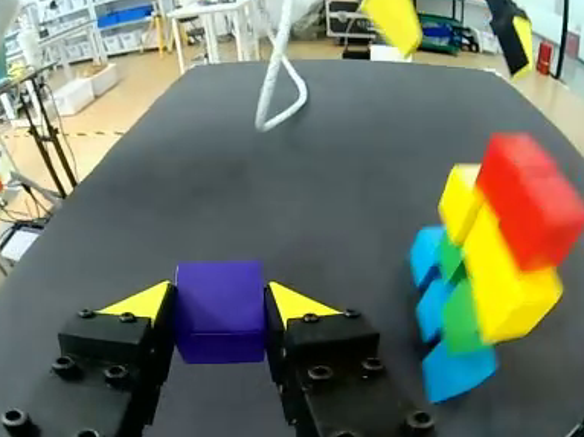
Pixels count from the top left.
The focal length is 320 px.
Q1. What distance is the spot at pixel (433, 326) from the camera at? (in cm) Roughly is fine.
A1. The scene depth at the spot at pixel (433, 326) is 18 centimetres.

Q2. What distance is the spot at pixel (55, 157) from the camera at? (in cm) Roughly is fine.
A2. The scene depth at the spot at pixel (55, 157) is 163 centimetres.

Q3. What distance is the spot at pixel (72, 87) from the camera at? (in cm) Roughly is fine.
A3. The scene depth at the spot at pixel (72, 87) is 224 centimetres.

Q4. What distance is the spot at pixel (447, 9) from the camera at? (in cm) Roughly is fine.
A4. The scene depth at the spot at pixel (447, 9) is 321 centimetres.

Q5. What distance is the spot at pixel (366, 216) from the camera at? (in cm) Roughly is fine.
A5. The scene depth at the spot at pixel (366, 216) is 27 centimetres.

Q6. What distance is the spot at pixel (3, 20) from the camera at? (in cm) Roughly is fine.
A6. The scene depth at the spot at pixel (3, 20) is 33 centimetres.

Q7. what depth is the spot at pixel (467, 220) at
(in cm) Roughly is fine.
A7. From the look of it, the spot at pixel (467, 220) is 15 centimetres from the camera.

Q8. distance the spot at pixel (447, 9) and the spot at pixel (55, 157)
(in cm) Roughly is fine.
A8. The spot at pixel (55, 157) lies at a distance from the spot at pixel (447, 9) of about 458 centimetres.

